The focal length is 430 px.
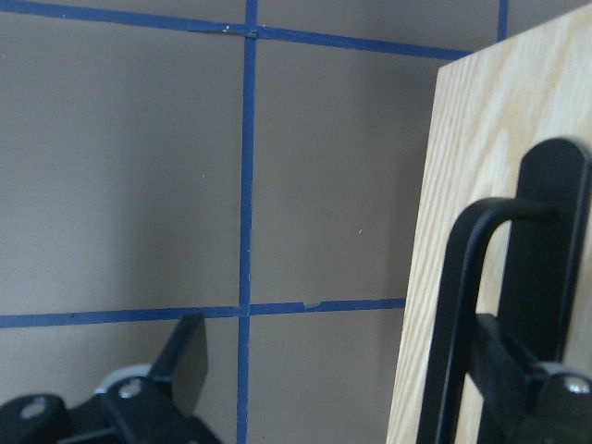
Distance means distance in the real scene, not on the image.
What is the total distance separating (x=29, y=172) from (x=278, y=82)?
0.683 feet

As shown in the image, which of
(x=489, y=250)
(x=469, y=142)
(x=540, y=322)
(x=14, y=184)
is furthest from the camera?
(x=14, y=184)

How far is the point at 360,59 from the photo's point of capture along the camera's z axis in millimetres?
379

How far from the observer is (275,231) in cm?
37.9

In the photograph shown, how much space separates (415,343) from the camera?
26.4 centimetres

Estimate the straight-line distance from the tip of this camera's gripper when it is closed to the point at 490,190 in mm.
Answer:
108

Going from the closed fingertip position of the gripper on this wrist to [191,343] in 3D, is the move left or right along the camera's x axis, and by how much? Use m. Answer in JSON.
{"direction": "left", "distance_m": 0.044}

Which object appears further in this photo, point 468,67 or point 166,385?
point 468,67

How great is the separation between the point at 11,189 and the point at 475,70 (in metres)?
0.34

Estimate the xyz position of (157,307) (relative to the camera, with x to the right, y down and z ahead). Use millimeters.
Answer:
(-123, 73, 364)

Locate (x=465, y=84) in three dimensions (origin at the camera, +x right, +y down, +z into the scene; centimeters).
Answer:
(9.1, -7.6, 24.3)

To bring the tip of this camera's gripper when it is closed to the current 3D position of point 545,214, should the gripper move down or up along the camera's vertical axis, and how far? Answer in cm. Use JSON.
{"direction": "up", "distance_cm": 4.1}

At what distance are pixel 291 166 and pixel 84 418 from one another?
296mm

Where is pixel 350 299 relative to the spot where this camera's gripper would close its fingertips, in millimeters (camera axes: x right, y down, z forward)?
(32, 35, 244)

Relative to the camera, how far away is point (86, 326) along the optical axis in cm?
35.3

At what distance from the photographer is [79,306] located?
35.0 centimetres

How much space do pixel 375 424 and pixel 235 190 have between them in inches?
10.45

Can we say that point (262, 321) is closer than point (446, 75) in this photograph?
No

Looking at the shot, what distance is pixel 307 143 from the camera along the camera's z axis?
377 millimetres

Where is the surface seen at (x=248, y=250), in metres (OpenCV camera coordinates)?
(-0.048, 0.026, 0.376)

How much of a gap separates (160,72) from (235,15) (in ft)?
0.25

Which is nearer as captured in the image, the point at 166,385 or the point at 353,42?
the point at 166,385

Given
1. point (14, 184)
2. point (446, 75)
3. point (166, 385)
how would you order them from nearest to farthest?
point (166, 385) → point (446, 75) → point (14, 184)

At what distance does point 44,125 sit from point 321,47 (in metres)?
0.23

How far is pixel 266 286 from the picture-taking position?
38.3cm

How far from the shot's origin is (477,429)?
0.16m

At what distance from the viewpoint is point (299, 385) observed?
40.1 centimetres
